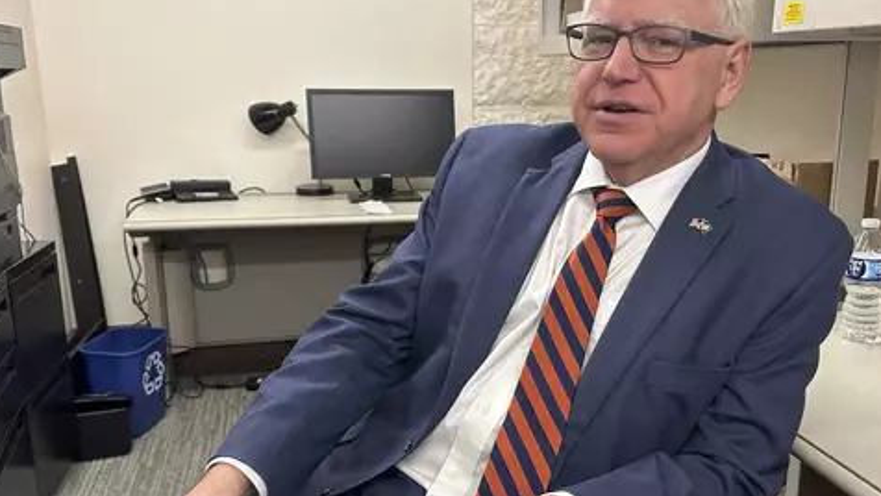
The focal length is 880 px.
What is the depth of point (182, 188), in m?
3.531
